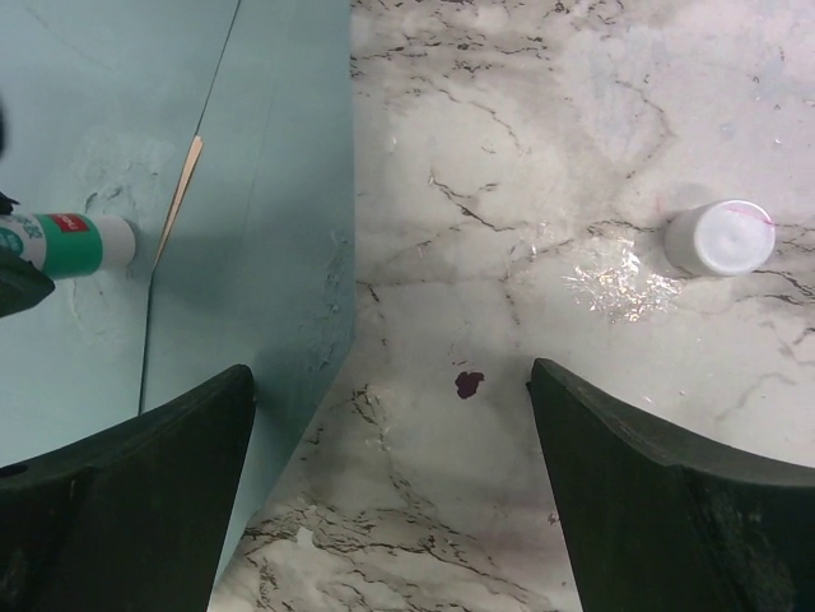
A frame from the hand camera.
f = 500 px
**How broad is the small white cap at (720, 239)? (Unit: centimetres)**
1.8

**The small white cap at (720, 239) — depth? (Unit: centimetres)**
12.3

